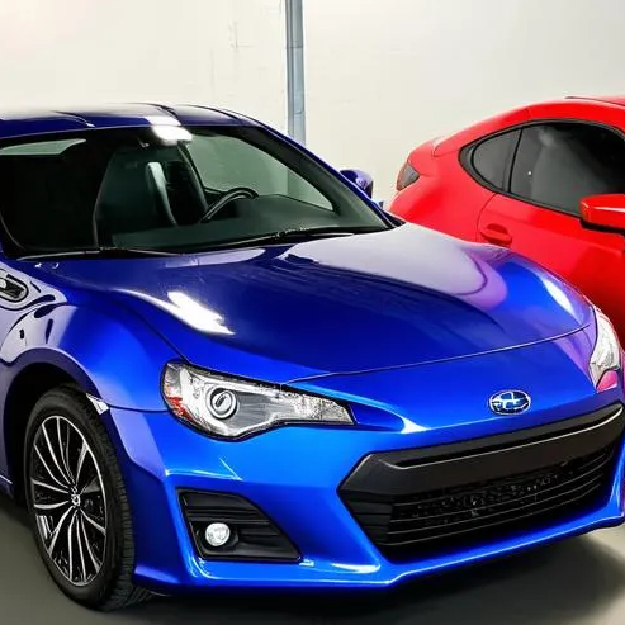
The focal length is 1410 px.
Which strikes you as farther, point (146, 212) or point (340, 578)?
point (146, 212)

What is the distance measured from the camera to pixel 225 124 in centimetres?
514

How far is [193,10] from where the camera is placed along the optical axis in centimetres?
948

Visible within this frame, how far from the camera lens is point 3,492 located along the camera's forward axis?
16.4 ft

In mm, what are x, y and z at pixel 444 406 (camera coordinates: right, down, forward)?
(341, 242, 3632)

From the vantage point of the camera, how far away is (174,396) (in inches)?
144

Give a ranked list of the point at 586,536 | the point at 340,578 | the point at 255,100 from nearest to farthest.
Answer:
the point at 340,578 < the point at 586,536 < the point at 255,100

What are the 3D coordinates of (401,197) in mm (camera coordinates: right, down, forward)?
(418, -542, 6634)

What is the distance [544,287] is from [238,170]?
1549mm

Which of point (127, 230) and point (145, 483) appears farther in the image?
point (127, 230)

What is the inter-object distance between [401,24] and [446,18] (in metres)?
0.41

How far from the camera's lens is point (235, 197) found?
15.7ft

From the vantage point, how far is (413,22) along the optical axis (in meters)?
10.4

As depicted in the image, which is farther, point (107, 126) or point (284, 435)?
point (107, 126)

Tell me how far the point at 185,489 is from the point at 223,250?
112cm

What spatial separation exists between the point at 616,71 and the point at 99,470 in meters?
8.56

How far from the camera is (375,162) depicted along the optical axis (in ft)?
34.0

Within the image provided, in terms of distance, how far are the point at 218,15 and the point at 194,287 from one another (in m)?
5.81

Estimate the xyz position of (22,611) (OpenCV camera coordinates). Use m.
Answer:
(-0.82, 0.85, 4.08)

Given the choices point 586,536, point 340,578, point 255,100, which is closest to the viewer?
point 340,578

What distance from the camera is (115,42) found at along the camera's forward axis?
9.23 metres

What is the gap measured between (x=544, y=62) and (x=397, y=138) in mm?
1505

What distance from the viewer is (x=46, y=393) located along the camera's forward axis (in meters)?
4.05
